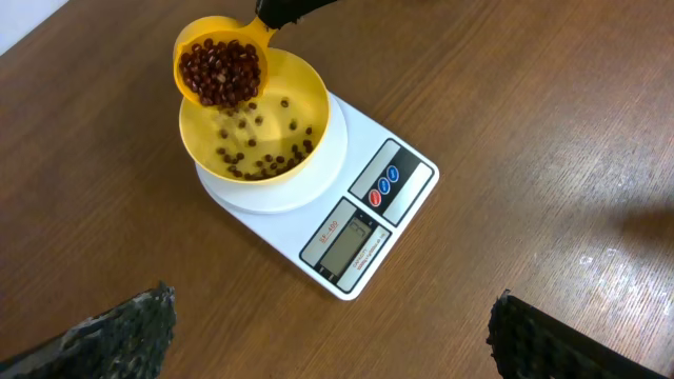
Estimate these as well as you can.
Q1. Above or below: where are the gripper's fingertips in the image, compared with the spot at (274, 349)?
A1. In the image, the gripper's fingertips are above the spot at (274, 349).

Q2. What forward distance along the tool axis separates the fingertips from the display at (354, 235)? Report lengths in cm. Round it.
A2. 19 centimetres forward.

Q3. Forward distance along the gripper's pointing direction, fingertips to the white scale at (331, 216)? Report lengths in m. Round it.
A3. Approx. 0.20 metres.

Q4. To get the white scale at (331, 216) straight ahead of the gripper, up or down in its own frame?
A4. Shift down.

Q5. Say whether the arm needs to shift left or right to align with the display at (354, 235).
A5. Right, judging by the image.

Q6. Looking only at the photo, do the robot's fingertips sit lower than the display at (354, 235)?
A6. Yes.

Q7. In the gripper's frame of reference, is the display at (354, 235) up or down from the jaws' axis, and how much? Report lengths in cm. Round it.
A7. It's 10 centimetres down in the gripper's frame.

